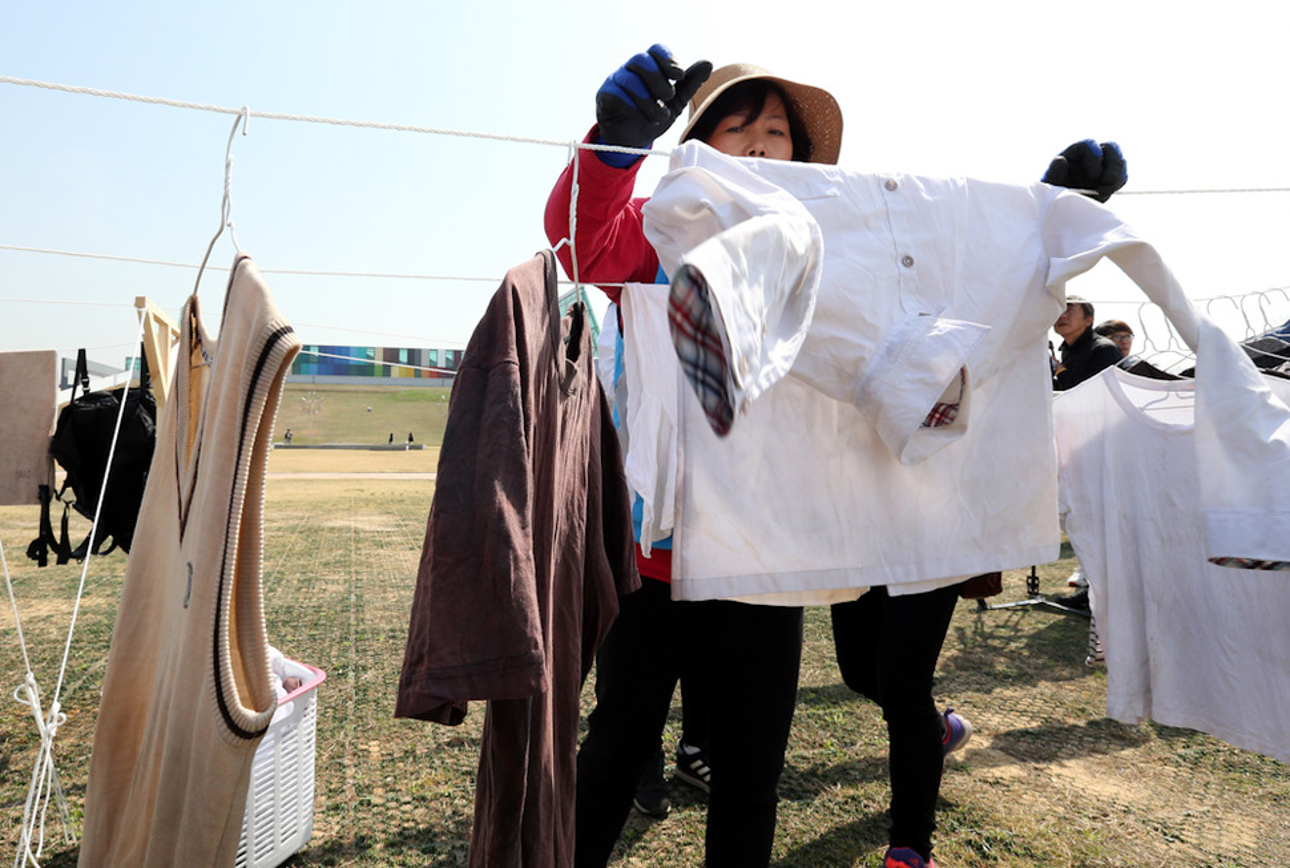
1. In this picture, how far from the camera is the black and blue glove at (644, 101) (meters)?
1.39 m
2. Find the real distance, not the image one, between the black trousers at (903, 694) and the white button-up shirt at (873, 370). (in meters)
0.82 m
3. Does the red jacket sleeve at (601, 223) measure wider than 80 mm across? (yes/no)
yes
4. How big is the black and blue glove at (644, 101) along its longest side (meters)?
0.21 m
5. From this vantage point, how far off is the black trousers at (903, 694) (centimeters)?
193 cm
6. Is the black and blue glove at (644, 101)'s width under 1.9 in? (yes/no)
no
